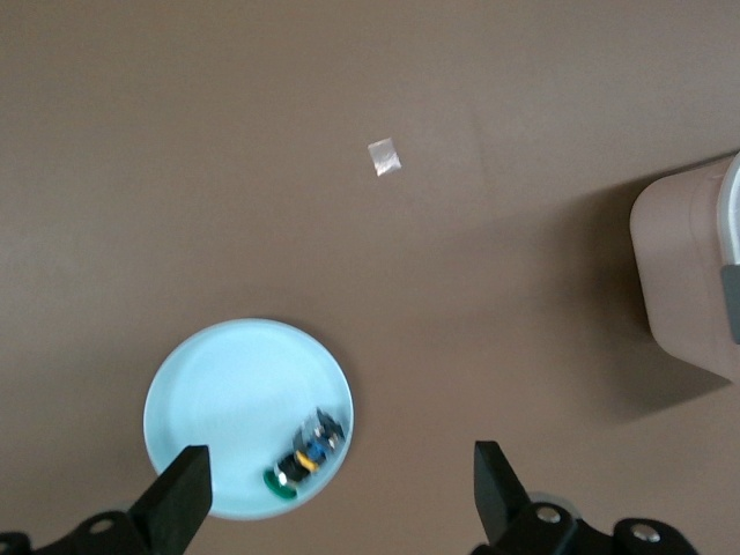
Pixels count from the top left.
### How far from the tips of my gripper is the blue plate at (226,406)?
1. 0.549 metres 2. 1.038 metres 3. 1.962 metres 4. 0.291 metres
4

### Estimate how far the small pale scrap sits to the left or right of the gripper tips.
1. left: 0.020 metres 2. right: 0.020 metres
2

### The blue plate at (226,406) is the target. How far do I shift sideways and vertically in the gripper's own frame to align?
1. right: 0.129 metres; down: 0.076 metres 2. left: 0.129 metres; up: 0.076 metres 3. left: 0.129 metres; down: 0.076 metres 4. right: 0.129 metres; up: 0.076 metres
3

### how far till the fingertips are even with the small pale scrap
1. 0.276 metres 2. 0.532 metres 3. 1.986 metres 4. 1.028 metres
1

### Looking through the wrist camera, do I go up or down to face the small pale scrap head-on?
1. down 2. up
2

